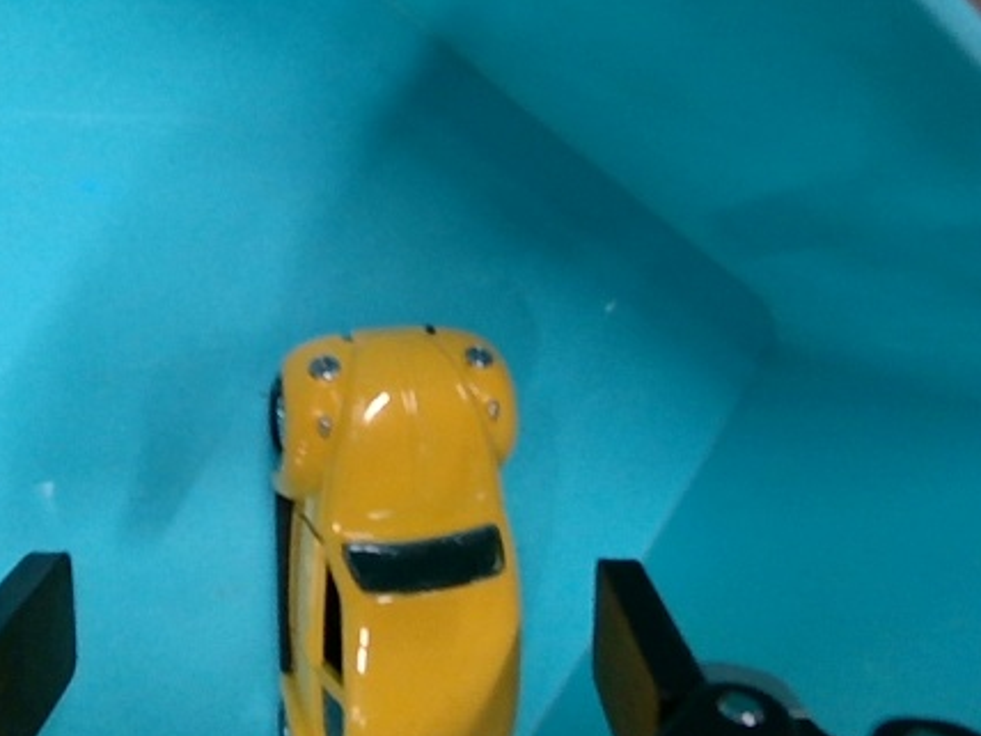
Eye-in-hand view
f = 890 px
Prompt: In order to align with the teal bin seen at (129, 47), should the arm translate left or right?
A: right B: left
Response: B

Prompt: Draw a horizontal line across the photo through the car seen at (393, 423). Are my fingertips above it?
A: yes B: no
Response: B

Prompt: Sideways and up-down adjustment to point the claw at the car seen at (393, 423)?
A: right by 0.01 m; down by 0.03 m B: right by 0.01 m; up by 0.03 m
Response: B

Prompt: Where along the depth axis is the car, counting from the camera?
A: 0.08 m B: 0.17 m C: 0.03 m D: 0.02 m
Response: B

